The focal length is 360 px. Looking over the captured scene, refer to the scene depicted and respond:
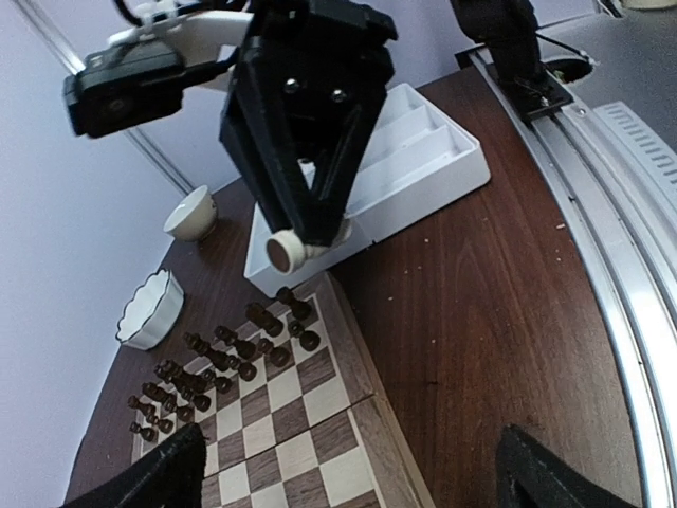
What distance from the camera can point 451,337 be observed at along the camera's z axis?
24.1 cm

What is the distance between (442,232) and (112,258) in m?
0.656

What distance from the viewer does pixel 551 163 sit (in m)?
0.295

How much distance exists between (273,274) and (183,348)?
185mm

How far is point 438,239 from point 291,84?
0.210 m

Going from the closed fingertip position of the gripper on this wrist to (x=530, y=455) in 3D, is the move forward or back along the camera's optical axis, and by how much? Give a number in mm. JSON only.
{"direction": "back", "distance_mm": 21}

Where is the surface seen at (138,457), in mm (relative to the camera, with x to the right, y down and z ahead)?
(-222, 203, 293)

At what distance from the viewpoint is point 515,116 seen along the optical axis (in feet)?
1.198

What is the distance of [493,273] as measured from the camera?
0.834ft

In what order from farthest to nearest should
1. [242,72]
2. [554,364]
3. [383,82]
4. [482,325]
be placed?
[482,325], [554,364], [383,82], [242,72]

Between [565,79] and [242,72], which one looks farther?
[565,79]

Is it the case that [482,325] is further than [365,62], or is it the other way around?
[482,325]

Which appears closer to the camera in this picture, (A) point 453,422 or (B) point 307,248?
(B) point 307,248

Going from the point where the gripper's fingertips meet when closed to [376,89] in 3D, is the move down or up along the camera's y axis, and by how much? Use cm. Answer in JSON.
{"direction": "up", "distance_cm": 13.4}

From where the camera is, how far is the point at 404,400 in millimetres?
229

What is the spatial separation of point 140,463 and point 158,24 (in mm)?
162

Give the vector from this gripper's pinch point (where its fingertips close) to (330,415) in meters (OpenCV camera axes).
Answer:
(-0.013, 0.047, 0.128)

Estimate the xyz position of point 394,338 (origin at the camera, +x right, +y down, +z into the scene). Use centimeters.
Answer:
(3.5, 5.6, 26.8)

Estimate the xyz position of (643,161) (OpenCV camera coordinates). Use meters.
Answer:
(0.254, -0.089, 0.226)

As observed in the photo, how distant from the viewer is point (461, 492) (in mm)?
168

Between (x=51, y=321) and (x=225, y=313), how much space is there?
1.265ft

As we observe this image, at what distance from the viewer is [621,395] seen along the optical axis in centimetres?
15.1

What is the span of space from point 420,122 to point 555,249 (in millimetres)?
270

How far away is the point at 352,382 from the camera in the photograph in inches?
9.05

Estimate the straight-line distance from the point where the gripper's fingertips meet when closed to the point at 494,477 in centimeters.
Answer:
12.7

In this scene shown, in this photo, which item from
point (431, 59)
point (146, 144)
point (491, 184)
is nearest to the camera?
point (491, 184)

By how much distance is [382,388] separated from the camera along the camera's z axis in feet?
0.779
